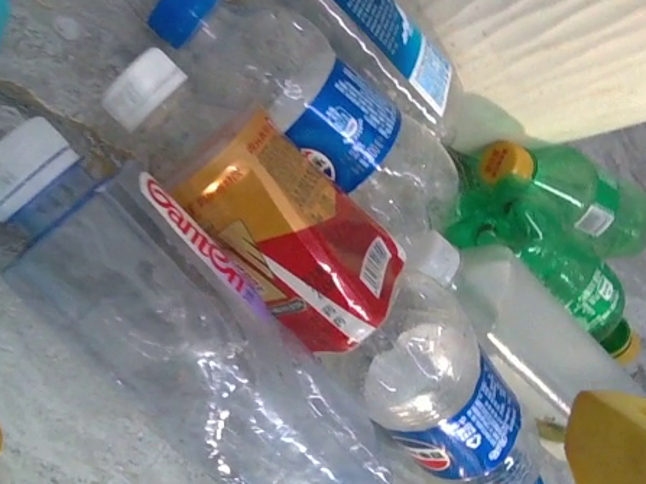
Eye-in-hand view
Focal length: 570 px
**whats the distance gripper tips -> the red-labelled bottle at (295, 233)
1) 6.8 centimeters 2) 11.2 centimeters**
2)

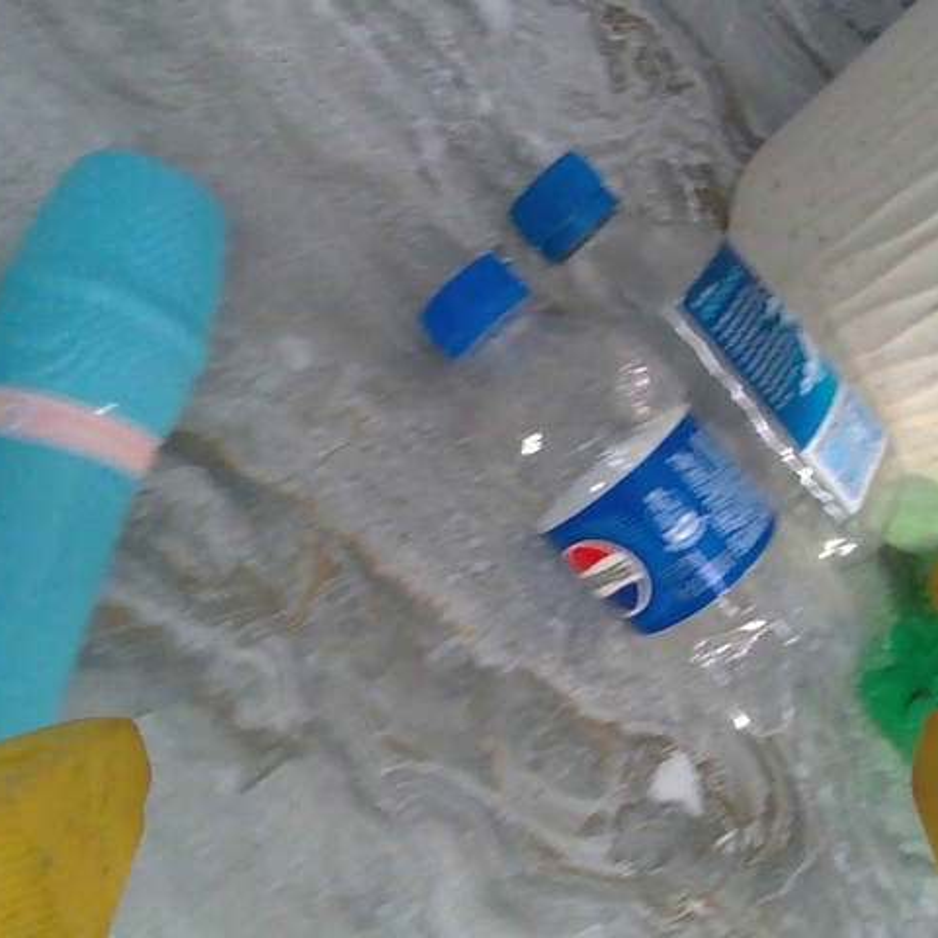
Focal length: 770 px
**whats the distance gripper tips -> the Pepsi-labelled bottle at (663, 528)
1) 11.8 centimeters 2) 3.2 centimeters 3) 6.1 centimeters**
1)

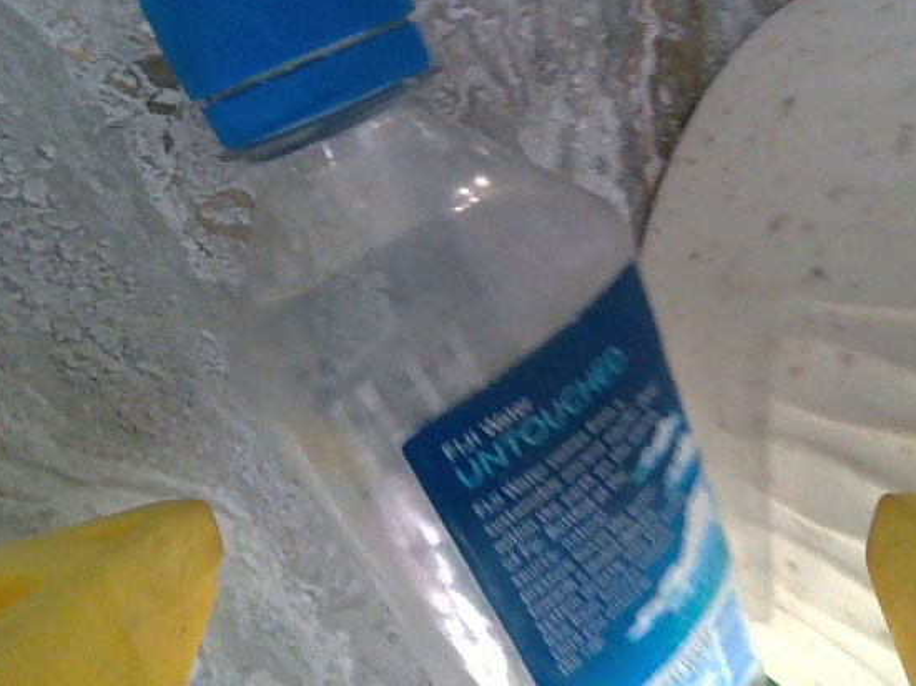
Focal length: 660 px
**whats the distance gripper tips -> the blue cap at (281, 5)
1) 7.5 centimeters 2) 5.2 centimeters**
1)

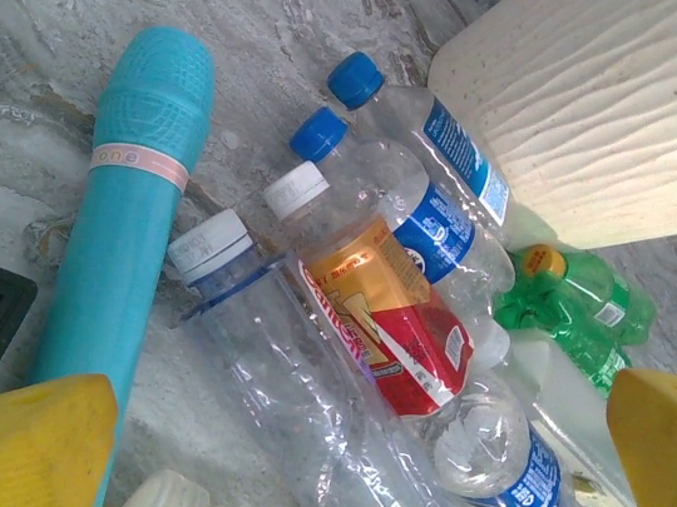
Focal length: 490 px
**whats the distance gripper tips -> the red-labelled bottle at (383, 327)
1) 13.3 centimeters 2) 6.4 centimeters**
1)

